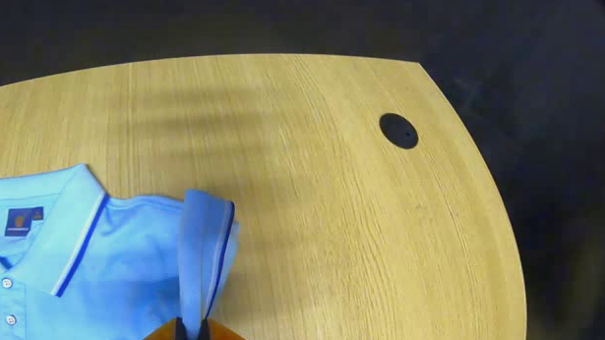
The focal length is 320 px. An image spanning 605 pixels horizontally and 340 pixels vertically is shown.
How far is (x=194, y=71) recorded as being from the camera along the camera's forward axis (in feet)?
1.127

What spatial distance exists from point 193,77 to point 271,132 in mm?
122

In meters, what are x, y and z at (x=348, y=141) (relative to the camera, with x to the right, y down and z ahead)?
(0.052, -0.035, 0.345)

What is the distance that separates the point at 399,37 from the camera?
0.402m

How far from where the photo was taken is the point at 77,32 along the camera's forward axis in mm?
238

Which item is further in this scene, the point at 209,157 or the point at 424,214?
the point at 424,214

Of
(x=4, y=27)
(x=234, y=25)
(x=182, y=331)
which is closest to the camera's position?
(x=182, y=331)

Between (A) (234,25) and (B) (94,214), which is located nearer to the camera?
(B) (94,214)

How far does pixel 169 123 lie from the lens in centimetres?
29.2

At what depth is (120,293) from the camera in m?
0.191

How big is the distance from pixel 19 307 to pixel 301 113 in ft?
1.137

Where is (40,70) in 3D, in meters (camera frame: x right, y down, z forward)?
(-0.294, -0.147, 0.260)

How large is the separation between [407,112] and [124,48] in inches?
14.36

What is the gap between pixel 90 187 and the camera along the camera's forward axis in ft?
0.715

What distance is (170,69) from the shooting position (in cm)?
33.6

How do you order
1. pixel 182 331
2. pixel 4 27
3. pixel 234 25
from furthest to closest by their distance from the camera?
pixel 234 25
pixel 4 27
pixel 182 331

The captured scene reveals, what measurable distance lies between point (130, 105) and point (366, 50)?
1.081 ft

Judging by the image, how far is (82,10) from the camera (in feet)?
0.696

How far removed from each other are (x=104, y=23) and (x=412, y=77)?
43.1 cm

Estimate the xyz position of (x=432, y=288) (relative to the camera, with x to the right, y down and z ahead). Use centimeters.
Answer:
(14.0, 12.4, 27.7)

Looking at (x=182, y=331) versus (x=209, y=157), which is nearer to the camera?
(x=182, y=331)

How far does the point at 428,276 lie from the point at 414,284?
21mm

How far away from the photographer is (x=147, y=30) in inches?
11.02
